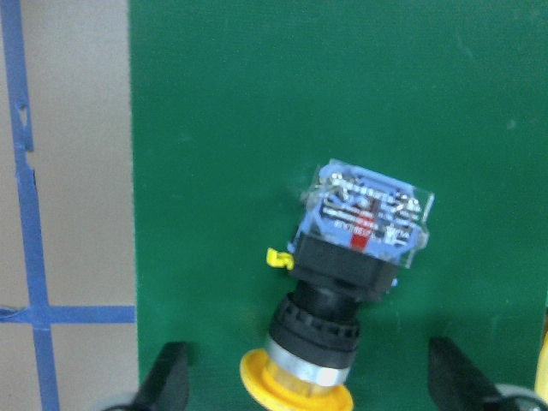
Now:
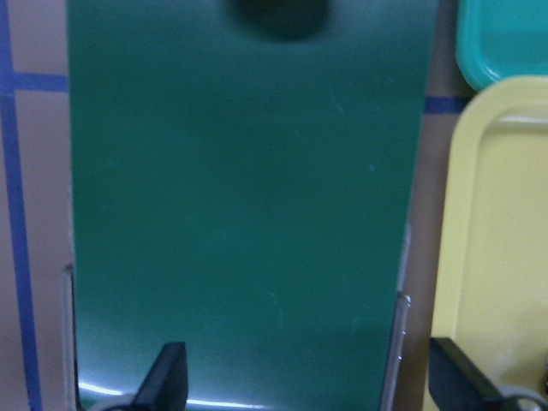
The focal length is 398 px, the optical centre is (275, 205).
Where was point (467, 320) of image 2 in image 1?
out of view
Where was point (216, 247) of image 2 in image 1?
out of view
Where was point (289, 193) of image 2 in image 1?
out of view
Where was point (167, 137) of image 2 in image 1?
out of view
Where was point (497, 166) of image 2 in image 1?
out of view
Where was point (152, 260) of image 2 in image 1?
out of view
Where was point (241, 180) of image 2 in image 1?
out of view
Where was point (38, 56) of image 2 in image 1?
[74, 285]
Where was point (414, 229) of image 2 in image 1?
out of view
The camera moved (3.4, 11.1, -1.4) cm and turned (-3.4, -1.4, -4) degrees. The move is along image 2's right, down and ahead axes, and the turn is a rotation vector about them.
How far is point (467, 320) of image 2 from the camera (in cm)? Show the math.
In image 1: out of view, so can't triangulate
Depth ~ 25.7 cm
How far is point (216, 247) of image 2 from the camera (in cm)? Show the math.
In image 1: out of view, so can't triangulate
Depth ~ 17.9 cm
